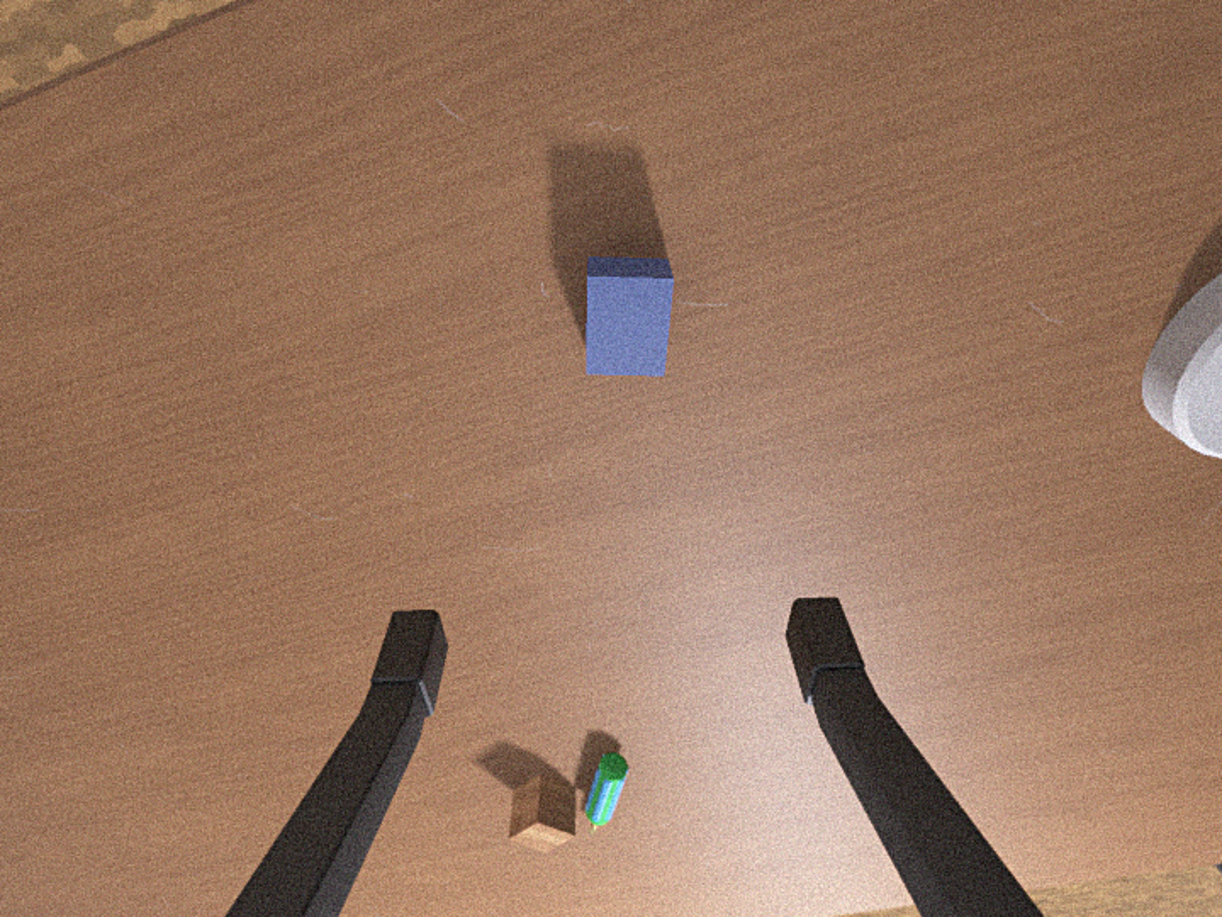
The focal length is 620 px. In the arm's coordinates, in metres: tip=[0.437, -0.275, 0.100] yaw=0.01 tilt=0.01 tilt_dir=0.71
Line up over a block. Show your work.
Block: at (628, 315)
Where the gripper would land: (605, 357)
Error right in the image: about 0.008 m
Error up in the image: about 0.016 m
Image right, in the arm's axes = (cos(yaw), sin(yaw)) = (cos(0.01), sin(0.01)) = (1.000, 0.010)
Image up, in the arm's axes = (-sin(yaw), cos(yaw)) = (-0.010, 1.000)
Move = error right * image right + error up * image up = 0.008 * (1.000, 0.010) + 0.016 * (-0.010, 1.000) = (0.008, 0.016) m
Target = tip + move = (0.437, -0.275) + (0.008, 0.016) = (0.445, -0.259) m
Length of the move = sqrt(0.008^2 + 0.016^2) = 0.018 m
Lined up already (within 0.02 m)? 0.018 < 0.02, so yes
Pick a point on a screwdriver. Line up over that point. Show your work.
Screwdriver: at (605, 788)
Where the gripper would land: (605, 357)
Error right in the image: about -0.009 m
Error up in the image: about -0.316 m
Image right, in the arm's axes = (cos(yaw), sin(yaw)) = (cos(0.01), sin(0.01)) = (1.000, 0.010)
Image up, in the arm's axes = (-sin(yaw), cos(yaw)) = (-0.010, 1.000)
Move = error right * image right + error up * image up = -0.009 * (1.000, 0.010) + (-0.316) * (-0.010, 1.000) = (-0.006, -0.316) m
Target = tip + move = (0.437, -0.275) + (-0.006, -0.316) = (0.431, -0.591) m
Length of the move = sqrt((-0.006)^2 + (-0.316)^2) = 0.316 m
Lined up already (within 0.02 m)? 0.316 >= 0.02, so no
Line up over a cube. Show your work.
Cube: at (543, 814)
Where the gripper would land: (605, 357)
Error right in the image: about -0.050 m
Error up in the image: about -0.335 m
Image right, in the arm's axes = (cos(yaw), sin(yaw)) = (cos(0.01), sin(0.01)) = (1.000, 0.010)
Image up, in the arm's axes = (-sin(yaw), cos(yaw)) = (-0.010, 1.000)
Move = error right * image right + error up * image up = -0.050 * (1.000, 0.010) + (-0.335) * (-0.010, 1.000) = (-0.047, -0.336) m
Target = tip + move = (0.437, -0.275) + (-0.047, -0.336) = (0.390, -0.611) m
Length of the move = sqrt((-0.047)^2 + (-0.336)^2) = 0.339 m
Lined up already (within 0.02 m)? 0.339 >= 0.02, so no
